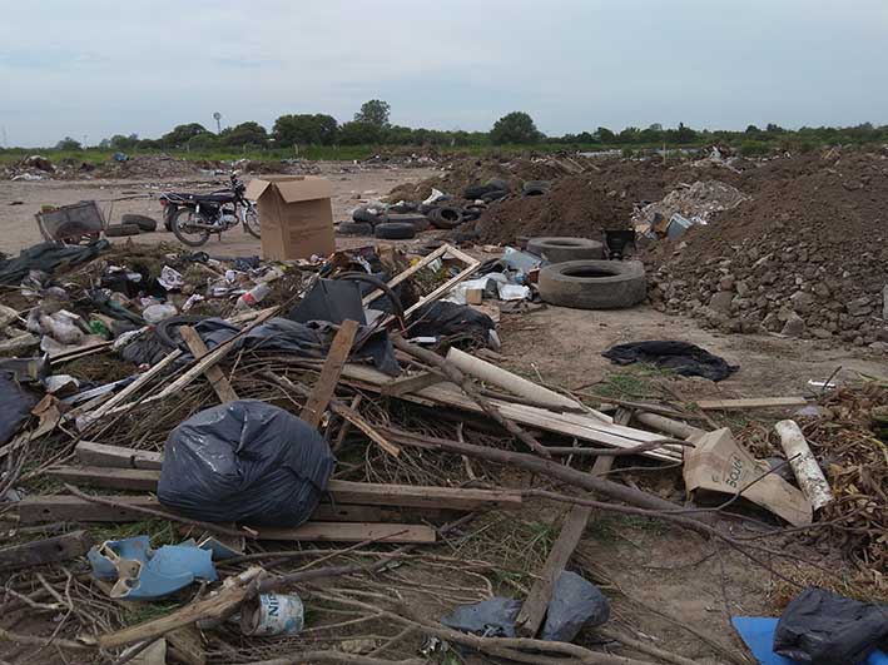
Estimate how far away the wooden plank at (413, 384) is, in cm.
391.6
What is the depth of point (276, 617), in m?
2.64
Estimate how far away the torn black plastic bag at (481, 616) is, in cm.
273.4
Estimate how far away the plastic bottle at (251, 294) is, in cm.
634.6
